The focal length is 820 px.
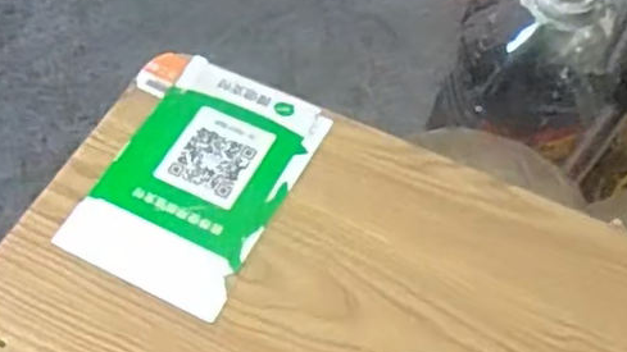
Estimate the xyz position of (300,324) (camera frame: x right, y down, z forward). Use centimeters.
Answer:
(-1.0, 11.4, 63.0)

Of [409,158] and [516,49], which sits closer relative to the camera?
[409,158]

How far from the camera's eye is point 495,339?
63.6 centimetres

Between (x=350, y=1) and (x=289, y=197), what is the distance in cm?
138.7

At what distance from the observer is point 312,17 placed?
1958mm

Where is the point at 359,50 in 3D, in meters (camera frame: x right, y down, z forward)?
(0.102, -0.285, 1.892)

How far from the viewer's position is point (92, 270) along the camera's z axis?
626 mm

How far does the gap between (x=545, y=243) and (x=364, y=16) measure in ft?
4.45

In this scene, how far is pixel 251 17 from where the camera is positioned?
193.3 cm

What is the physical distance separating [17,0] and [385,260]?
1.49 meters

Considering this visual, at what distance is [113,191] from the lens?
0.67 metres

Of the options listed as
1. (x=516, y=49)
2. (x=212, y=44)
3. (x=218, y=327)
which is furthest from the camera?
(x=212, y=44)

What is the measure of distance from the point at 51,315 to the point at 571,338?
0.40 m

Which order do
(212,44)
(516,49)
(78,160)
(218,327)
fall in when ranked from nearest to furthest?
(218,327) < (78,160) < (516,49) < (212,44)

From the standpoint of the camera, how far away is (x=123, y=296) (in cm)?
61.8

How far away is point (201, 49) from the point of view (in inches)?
72.39

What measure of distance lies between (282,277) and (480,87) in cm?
85.6

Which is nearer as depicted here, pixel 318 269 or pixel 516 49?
pixel 318 269

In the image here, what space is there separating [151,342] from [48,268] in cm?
10.4

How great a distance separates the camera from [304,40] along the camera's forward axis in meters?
1.90

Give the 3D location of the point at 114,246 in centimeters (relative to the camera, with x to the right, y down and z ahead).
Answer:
(-15.9, 5.7, 64.1)

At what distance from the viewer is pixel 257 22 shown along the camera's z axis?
1.92 metres

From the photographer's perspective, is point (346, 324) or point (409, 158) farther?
point (409, 158)
